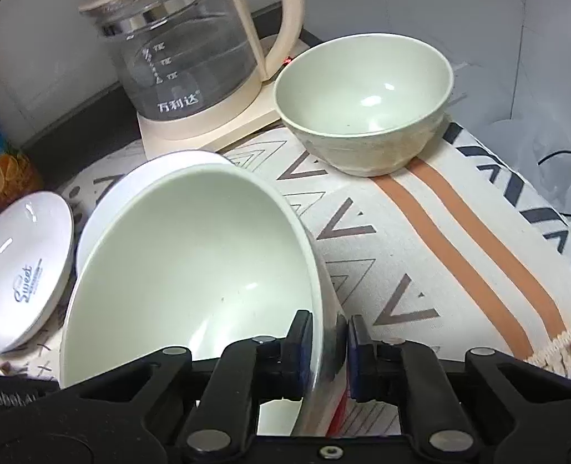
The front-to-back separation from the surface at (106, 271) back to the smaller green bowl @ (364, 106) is 19.7 centimeters.
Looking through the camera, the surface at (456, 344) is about 25.9 centimeters away.
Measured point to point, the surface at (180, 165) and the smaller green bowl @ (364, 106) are 19.1 centimeters apart.
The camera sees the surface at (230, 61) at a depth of 37.7 centimeters.
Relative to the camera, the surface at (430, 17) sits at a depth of 66.7 centimeters.
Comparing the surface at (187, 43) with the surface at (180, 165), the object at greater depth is the surface at (180, 165).
